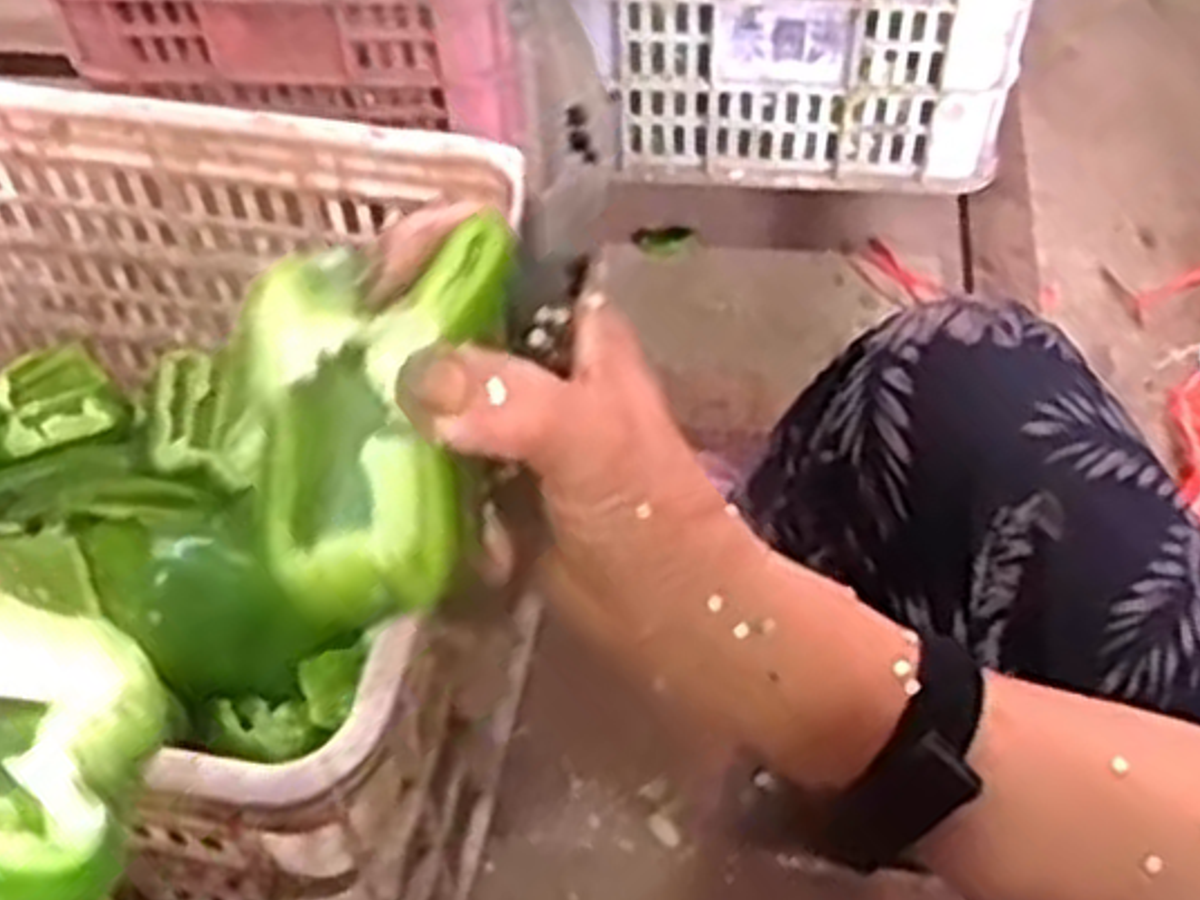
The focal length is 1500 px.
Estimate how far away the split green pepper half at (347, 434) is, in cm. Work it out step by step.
Edges: (474, 211), (420, 612)
Actual size: about 10.6 cm
Size in the image = sqrt((474 - 420)^2 + (612 - 211)^2) = 405 px
Distance from the camera = focal length * actual size / size in the image = 1500 * 10.6 / 405 = 39.3 cm
